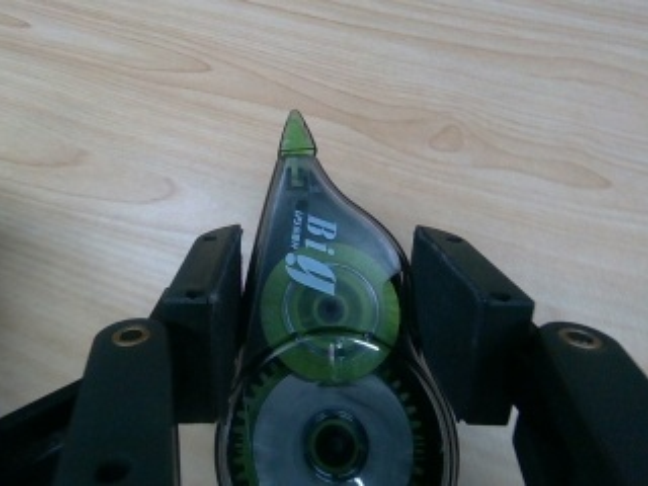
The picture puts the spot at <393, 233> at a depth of 15.3 cm.
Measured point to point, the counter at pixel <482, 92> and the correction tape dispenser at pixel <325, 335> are 14.8 cm apart.
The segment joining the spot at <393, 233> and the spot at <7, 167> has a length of 14.9 cm.
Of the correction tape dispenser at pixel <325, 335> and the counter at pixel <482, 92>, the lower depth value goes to the correction tape dispenser.
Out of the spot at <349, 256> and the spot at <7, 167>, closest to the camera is the spot at <349, 256>.
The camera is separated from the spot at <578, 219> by 15.9 cm.
